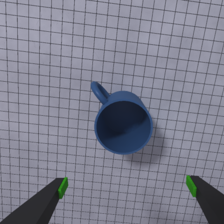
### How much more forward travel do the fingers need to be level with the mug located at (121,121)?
218 millimetres

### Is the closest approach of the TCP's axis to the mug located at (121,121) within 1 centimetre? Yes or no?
no

